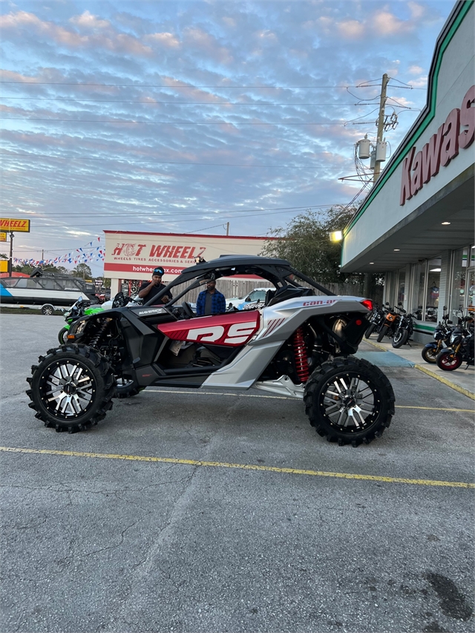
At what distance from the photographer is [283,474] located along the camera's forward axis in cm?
352

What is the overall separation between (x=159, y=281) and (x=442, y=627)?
485 cm

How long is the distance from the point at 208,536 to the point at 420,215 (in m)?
6.85

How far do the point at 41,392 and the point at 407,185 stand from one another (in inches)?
291

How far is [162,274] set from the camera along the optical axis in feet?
19.0

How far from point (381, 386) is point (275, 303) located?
1408 millimetres

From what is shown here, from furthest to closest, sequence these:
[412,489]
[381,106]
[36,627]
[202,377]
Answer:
[381,106], [202,377], [412,489], [36,627]

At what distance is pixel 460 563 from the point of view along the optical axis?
242 centimetres

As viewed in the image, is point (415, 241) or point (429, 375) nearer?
point (429, 375)

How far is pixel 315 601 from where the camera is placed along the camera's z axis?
2090mm

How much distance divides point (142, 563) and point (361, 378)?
2649 mm

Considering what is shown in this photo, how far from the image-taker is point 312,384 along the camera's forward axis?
4191mm

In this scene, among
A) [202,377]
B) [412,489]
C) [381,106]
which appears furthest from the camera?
[381,106]

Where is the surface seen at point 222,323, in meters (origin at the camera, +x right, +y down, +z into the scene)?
(-0.16, 0.07, 4.44)

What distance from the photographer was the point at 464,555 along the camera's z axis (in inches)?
98.4

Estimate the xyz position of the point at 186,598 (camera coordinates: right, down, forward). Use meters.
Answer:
(-0.26, 1.42, 2.09)

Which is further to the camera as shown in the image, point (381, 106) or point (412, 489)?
point (381, 106)

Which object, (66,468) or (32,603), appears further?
(66,468)

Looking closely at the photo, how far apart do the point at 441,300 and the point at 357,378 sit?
9.56 metres

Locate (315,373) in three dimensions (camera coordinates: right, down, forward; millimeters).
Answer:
(787, 580, 4230)

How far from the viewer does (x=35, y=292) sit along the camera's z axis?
73.0 ft

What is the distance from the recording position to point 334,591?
7.09ft

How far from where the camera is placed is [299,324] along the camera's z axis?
4.28m
